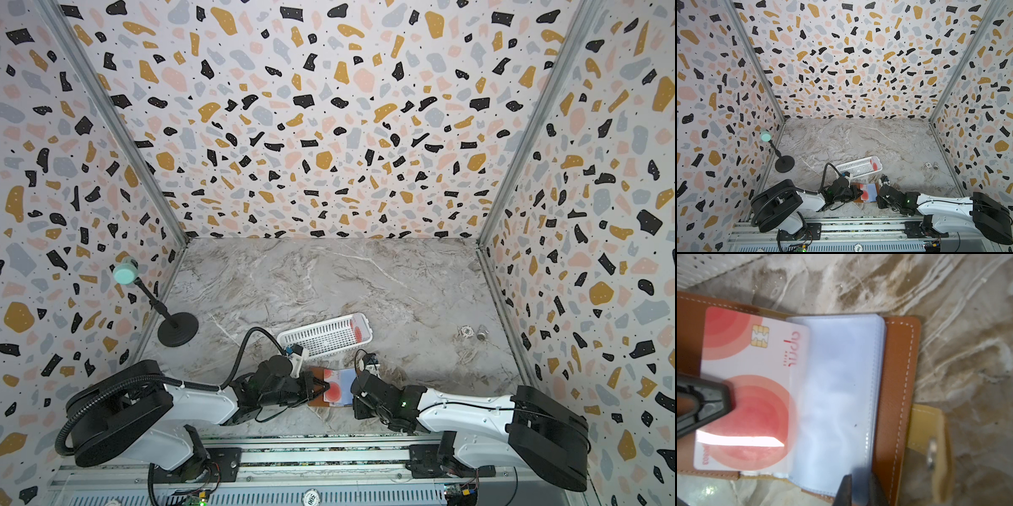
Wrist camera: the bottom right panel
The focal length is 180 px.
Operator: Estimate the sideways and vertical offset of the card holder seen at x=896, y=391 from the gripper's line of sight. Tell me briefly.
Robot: Correction is 0.8 inches to the right and 1.7 inches up.
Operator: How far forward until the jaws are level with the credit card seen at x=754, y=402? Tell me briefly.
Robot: Around 1.0 inches to go.
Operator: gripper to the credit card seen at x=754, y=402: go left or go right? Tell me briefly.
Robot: Left, no doubt.
